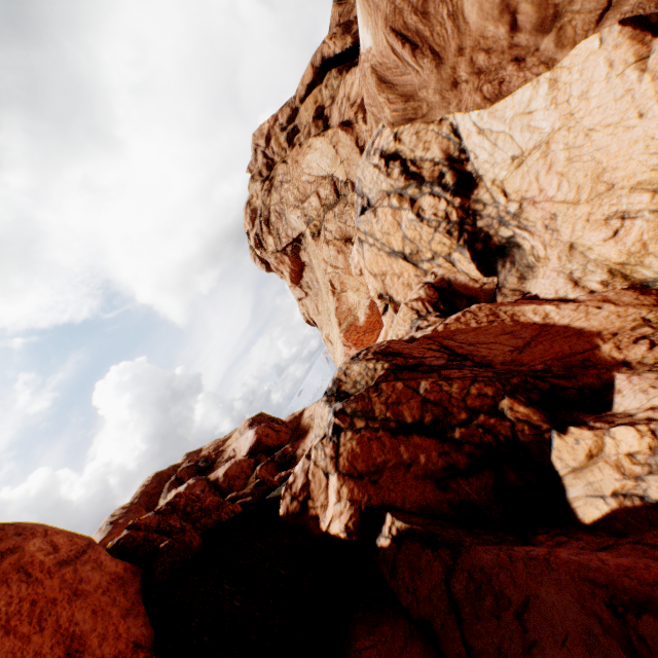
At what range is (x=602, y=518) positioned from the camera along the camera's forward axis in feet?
17.3

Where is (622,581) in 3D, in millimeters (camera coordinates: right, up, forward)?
(3112, -2676, 3488)

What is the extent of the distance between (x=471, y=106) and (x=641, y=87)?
17.8ft

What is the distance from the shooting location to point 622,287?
8586 millimetres

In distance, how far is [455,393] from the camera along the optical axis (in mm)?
7859

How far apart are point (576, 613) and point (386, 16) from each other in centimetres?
1671

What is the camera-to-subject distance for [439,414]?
7703 mm

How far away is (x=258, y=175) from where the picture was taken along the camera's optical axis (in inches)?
1476

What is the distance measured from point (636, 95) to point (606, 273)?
432cm

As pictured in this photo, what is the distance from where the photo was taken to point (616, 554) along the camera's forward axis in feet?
12.9

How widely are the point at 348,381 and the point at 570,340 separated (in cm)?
584

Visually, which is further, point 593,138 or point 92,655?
point 593,138

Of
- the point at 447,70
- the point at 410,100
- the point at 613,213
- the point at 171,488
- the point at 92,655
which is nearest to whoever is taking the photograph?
the point at 92,655

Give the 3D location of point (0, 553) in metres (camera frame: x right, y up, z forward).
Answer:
(-6.39, -4.37, 6.40)

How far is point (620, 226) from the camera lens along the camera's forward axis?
8.64m

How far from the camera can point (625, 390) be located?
652 centimetres

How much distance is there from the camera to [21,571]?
6289mm

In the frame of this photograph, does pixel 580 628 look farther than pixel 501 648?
No

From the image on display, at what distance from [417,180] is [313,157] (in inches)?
693

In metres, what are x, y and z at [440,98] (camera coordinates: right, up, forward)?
(4.33, 8.95, 12.76)

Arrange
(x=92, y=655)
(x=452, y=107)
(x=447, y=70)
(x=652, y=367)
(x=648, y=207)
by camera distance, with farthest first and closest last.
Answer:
(x=452, y=107) → (x=447, y=70) → (x=648, y=207) → (x=652, y=367) → (x=92, y=655)

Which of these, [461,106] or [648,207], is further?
[461,106]

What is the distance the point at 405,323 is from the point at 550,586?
10124mm
